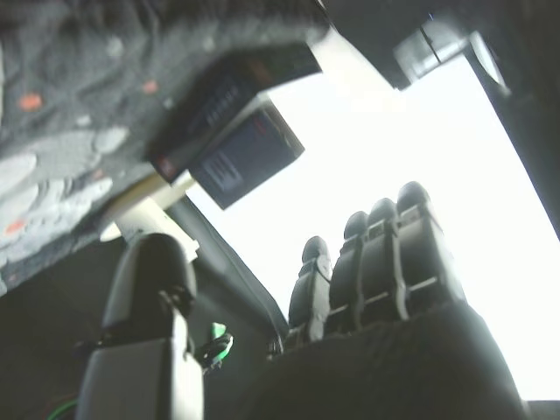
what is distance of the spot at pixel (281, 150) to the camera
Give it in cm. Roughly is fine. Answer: approximately 25 cm
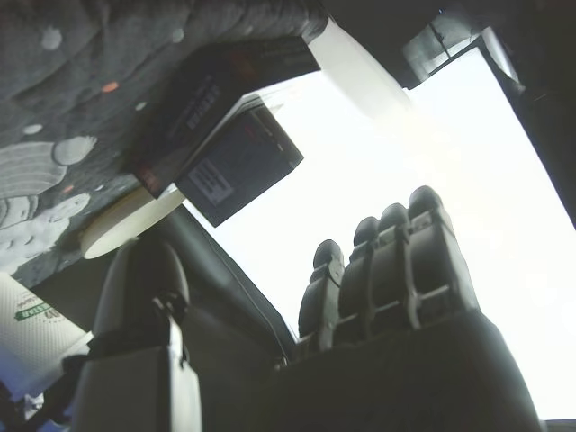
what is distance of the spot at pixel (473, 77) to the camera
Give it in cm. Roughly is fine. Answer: approximately 30 cm
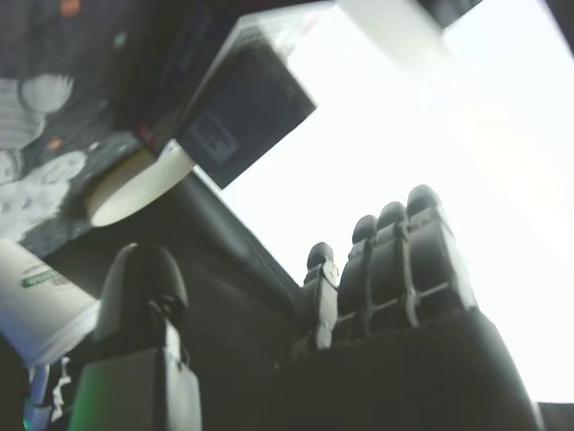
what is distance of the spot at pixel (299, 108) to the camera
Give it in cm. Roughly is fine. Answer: approximately 19 cm
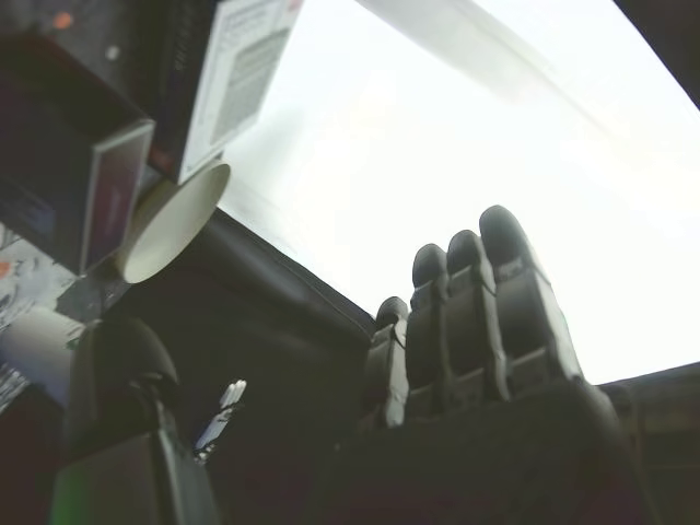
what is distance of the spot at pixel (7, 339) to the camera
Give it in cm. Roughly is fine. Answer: approximately 28 cm
